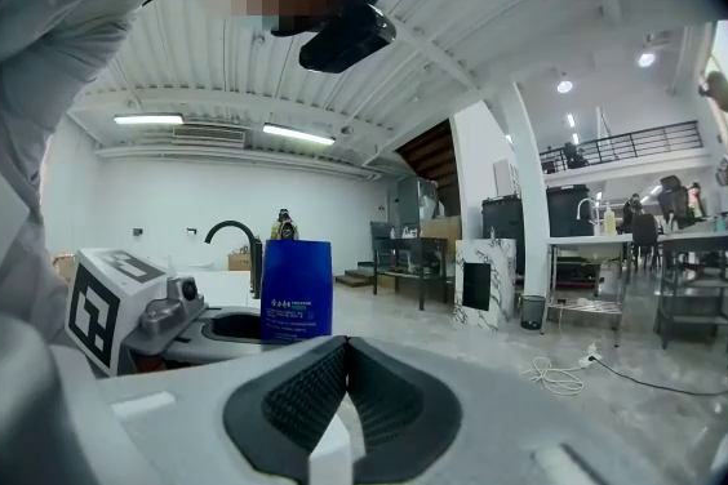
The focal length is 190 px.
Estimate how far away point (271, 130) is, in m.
2.600
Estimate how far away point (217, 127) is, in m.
2.615
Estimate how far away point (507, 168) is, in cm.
256.2
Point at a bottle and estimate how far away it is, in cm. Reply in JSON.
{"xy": [297, 289], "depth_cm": 13.1}
